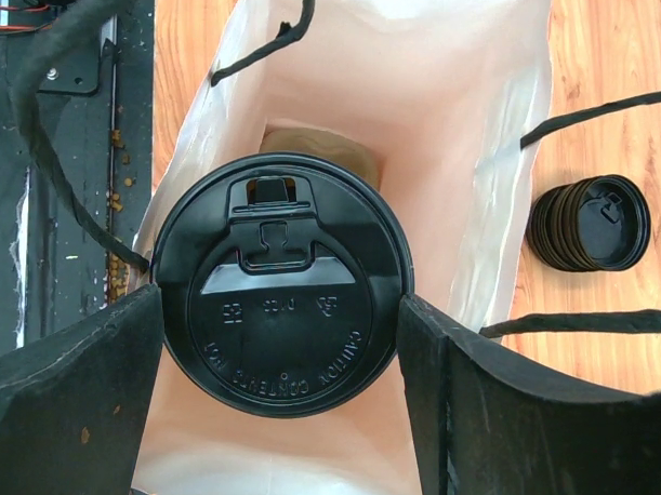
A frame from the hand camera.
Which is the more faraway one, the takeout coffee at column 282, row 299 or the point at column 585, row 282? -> The point at column 585, row 282
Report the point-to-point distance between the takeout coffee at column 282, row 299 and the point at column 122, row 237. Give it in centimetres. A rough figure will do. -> 31 cm
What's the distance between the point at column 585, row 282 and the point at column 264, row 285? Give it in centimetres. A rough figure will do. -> 49 cm
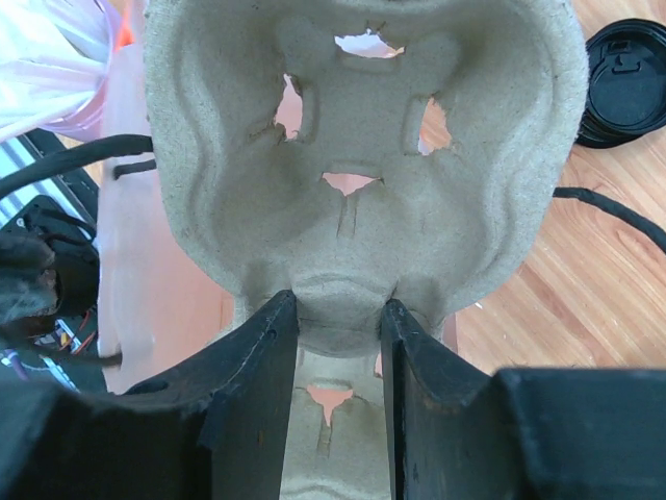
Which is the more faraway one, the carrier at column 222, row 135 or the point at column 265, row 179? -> The point at column 265, row 179
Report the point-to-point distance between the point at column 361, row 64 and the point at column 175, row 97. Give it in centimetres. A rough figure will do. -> 6 cm
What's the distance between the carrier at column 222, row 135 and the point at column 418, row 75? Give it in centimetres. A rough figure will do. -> 6 cm
